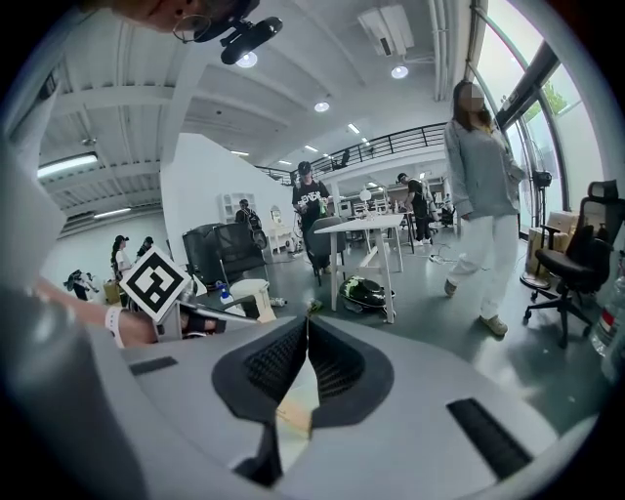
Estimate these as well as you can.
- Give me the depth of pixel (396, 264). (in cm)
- 201.8 cm
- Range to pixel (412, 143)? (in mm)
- 3844 mm
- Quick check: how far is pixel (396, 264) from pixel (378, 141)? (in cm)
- 523.0 cm
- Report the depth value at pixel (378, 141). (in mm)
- 4681 mm
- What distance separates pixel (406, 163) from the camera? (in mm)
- 4063 mm
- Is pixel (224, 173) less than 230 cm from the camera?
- No
